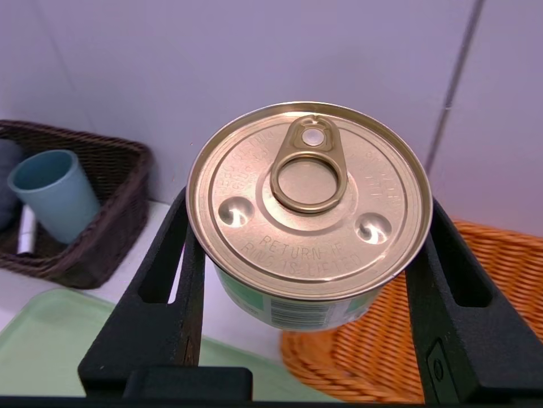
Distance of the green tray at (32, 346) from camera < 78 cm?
yes
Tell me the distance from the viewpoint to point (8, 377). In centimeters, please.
approximately 36.9 cm
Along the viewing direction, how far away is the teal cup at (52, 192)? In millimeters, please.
approximately 408 mm
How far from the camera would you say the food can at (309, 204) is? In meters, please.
approximately 0.097 m
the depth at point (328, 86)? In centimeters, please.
approximately 33.0 cm
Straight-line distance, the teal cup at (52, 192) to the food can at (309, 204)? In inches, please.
approximately 15.9 in
